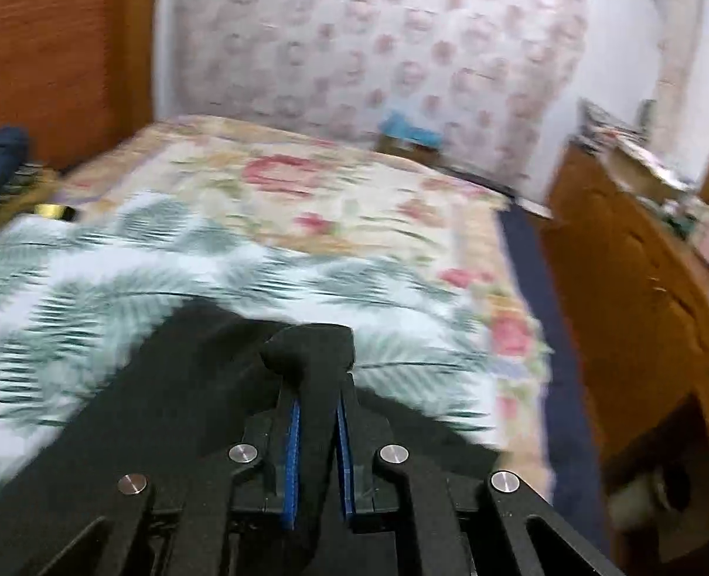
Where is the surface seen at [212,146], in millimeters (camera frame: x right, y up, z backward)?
(-482, 496, -1123)

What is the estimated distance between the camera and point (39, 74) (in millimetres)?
586

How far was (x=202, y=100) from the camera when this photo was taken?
1870 millimetres

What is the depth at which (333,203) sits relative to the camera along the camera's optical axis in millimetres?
985

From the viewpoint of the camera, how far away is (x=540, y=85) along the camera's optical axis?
159.3cm

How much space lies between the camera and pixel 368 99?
1.82m

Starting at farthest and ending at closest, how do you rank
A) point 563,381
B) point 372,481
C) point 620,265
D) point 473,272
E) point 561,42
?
point 561,42
point 620,265
point 473,272
point 563,381
point 372,481

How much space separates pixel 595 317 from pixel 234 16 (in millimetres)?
2339

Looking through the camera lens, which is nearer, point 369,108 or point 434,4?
point 434,4

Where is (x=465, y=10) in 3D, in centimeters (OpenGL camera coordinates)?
(63.1, 143.8, -142.7)

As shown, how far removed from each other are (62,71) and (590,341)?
2109 mm

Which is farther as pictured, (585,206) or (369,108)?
(369,108)

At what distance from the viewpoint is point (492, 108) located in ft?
5.71

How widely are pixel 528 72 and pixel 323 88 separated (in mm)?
1154

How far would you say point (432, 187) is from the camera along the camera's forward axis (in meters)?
1.23

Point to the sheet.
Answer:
[27,315]

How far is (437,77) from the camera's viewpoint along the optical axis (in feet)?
5.57

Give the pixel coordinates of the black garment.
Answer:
[314, 356]

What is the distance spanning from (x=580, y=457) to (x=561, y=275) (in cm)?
130.9
